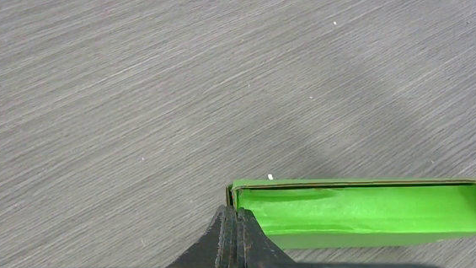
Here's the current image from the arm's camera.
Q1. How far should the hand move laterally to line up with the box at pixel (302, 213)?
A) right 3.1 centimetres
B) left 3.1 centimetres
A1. A

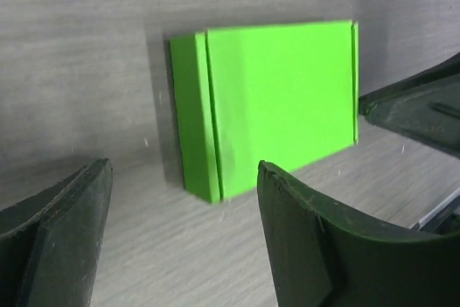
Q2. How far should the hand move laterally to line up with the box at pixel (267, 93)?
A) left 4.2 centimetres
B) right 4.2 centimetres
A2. B

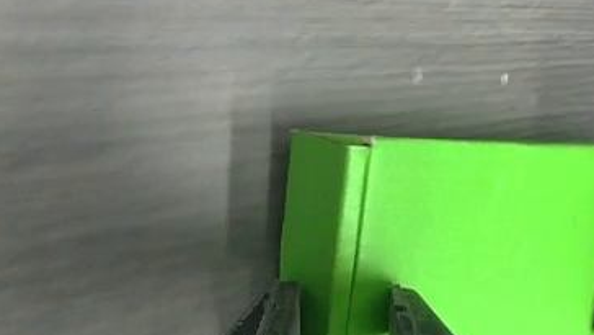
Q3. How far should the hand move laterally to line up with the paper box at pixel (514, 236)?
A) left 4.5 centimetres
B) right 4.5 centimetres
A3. B

